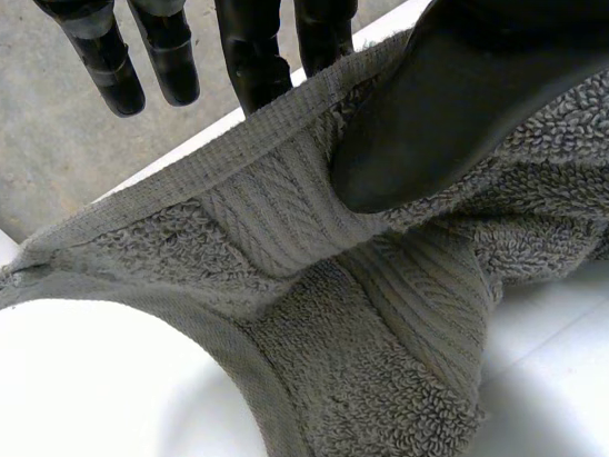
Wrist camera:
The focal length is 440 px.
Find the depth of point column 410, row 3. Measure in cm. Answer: Approx. 61.3 centimetres
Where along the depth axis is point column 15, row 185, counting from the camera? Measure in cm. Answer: Approx. 58.2 centimetres
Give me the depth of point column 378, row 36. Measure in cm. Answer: Approx. 57.7 centimetres
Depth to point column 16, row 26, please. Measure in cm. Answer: Approx. 51.0 centimetres
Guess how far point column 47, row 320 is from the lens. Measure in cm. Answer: Approx. 39.2 centimetres
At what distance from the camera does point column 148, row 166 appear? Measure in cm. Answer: Approx. 62.1 centimetres
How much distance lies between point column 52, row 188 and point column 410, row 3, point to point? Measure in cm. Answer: Approx. 56.1 centimetres
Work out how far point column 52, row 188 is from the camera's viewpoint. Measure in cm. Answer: Approx. 59.8 centimetres
